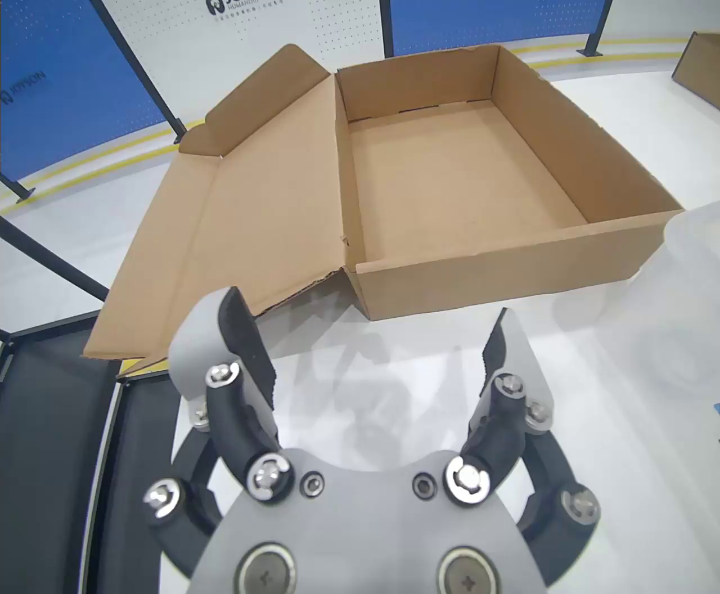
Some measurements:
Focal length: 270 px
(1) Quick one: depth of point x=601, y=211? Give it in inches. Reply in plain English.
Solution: Estimated at 8.5 in.
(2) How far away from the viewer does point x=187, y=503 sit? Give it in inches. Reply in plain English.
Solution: About 2.6 in.
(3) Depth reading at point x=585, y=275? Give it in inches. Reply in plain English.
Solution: About 7.3 in from the camera.
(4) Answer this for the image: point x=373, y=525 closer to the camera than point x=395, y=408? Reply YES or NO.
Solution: YES.
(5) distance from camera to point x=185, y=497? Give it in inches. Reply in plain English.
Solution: Maybe 2.6 in.
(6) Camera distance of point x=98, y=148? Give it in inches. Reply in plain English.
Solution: Depth: 69.0 in.
